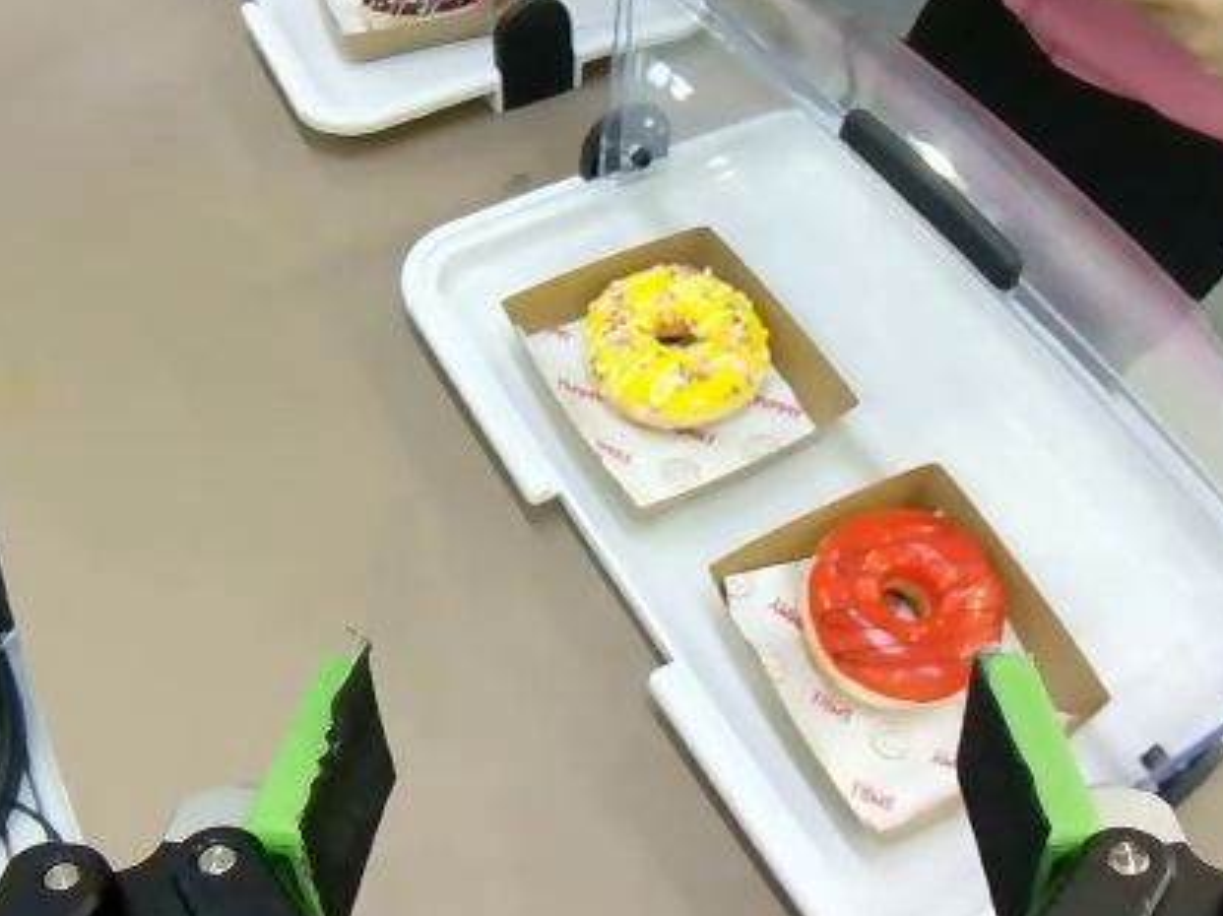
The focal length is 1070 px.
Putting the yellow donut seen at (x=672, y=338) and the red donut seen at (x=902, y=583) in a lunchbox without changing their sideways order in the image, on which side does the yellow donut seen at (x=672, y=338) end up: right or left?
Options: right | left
left
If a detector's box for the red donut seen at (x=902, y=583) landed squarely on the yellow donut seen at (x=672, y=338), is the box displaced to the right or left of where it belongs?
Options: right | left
left
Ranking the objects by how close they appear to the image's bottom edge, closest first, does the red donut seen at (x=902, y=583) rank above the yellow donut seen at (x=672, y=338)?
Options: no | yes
yes
